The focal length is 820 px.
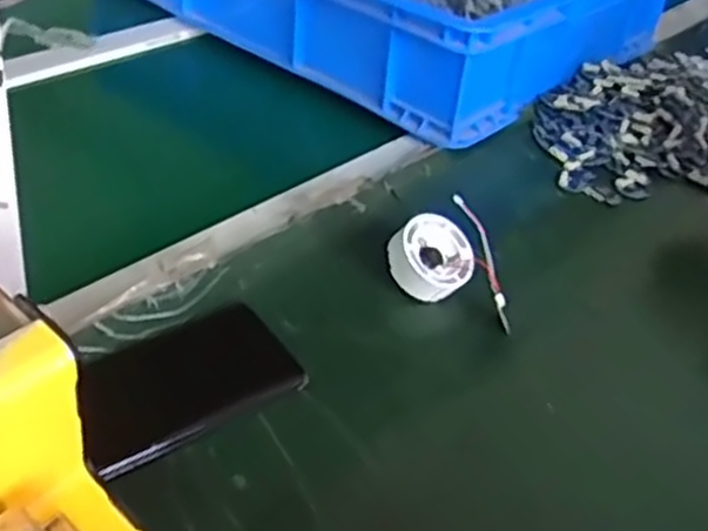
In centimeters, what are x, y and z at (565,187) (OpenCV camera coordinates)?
(17.9, -6.8, 70.8)

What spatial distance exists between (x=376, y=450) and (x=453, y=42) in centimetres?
34.6

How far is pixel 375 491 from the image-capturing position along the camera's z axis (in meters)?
0.444

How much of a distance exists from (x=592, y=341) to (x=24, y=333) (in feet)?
1.352

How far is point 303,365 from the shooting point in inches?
19.55

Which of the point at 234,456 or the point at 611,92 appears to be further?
the point at 611,92

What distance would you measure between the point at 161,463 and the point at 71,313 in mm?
122

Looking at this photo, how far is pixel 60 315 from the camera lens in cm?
50.2

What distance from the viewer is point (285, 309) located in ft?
1.770

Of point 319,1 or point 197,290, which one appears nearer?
point 197,290

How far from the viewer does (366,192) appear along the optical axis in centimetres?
63.9

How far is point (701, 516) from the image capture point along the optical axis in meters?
0.569

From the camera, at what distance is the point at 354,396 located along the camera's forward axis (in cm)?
49.1

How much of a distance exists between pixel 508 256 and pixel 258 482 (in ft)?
0.904

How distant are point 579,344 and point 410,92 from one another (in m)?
0.263

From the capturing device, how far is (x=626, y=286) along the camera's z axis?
64.1cm

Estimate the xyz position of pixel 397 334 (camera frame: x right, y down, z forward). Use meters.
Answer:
(0.027, 0.043, 0.548)

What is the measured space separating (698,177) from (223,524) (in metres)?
0.536

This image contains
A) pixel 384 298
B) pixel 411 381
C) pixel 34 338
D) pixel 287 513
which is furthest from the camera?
pixel 384 298

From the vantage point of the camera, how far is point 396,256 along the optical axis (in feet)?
1.836

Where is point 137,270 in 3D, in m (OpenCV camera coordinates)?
(-0.140, 0.003, 0.529)

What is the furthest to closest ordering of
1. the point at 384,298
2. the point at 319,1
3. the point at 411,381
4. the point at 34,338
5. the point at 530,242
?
the point at 319,1 > the point at 530,242 > the point at 384,298 > the point at 411,381 > the point at 34,338

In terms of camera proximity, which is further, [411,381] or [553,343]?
[553,343]
